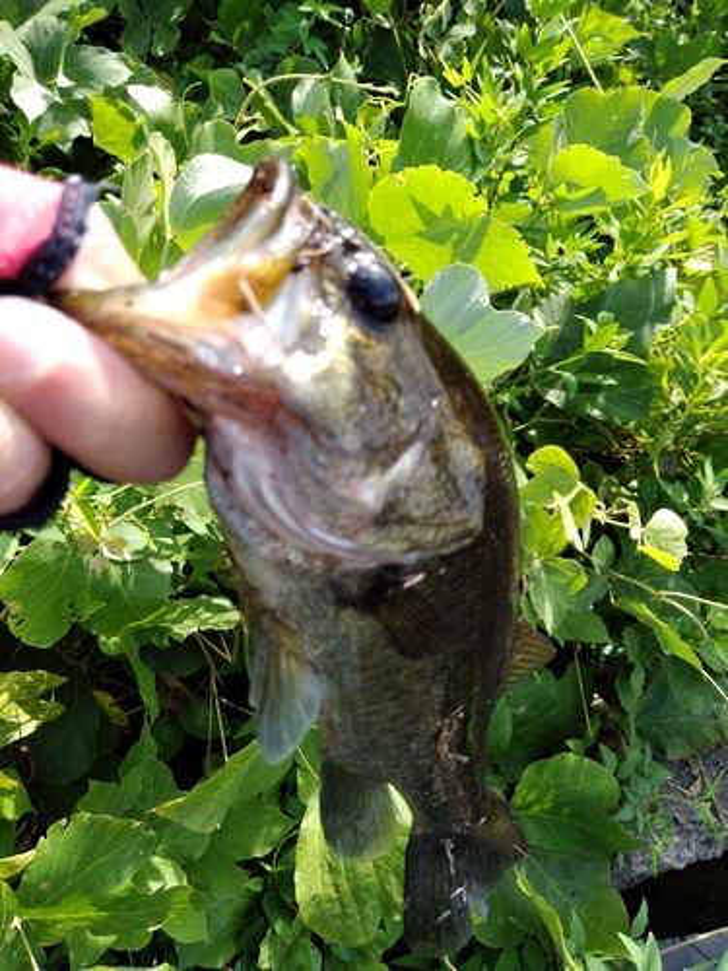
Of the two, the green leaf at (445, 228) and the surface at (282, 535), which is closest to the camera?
The surface at (282, 535)

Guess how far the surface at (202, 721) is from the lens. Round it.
74 centimeters

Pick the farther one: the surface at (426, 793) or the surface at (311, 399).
The surface at (426, 793)

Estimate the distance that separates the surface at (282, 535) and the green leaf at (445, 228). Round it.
24 centimeters

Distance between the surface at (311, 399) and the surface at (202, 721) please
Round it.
38 centimeters

